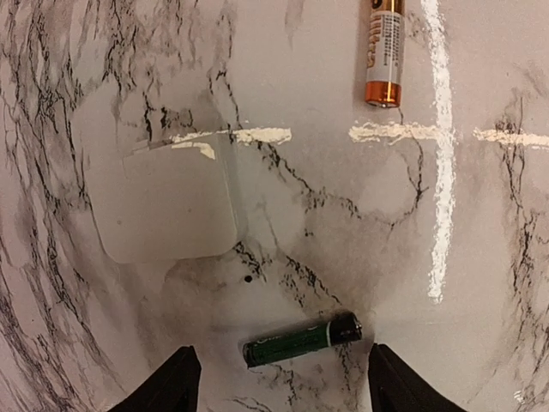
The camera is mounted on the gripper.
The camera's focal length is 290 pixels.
Operator: How much distance lies between the surface at (69, 282) and the surface at (37, 251), point to point?
Robot: Roughly 0.027 m
Operator: Need to know the nearer one: the surface at (37, 251) or the surface at (196, 378).
Robot: The surface at (196, 378)
Operator: In three-dimensional space, how far apart are the surface at (196, 378) and the surface at (125, 350)?
Robot: Roughly 0.052 m
Operator: Check which of the surface at (413, 320) and the surface at (69, 282) is farther from the camera.
Robot: The surface at (69, 282)
Operator: What is the depth value of the surface at (166, 354)?
Robot: Roughly 0.112 m
Operator: In this image, which is closer: the surface at (125, 350) or the surface at (206, 253)?
Robot: The surface at (206, 253)
Operator: Distance of the surface at (166, 354) relative to the surface at (413, 320)?
Robot: Roughly 0.104 m
